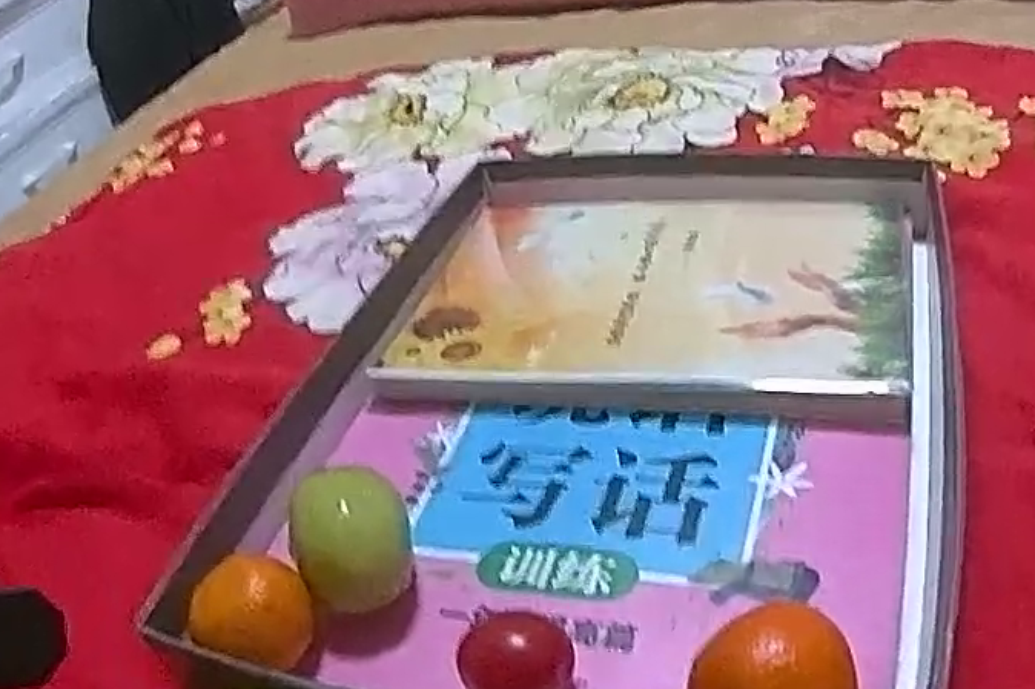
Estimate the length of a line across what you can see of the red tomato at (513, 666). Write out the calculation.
Physical size ~ 3.2 cm
Endpoints: (455, 666), (575, 666)
Apparent size = 575 - 455 = 120 px
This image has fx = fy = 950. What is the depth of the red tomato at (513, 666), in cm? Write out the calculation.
Depth = focal length * physical size / apparent size = 950 * 3.2 / 120 = 25.3 cm
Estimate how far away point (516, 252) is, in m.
0.422
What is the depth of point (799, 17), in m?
0.639
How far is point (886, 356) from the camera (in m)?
0.313
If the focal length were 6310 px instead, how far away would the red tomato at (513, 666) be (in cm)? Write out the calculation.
Depth = focal length * physical size / apparent size = 6310 * 3.2 / 120 = 168.3 cm
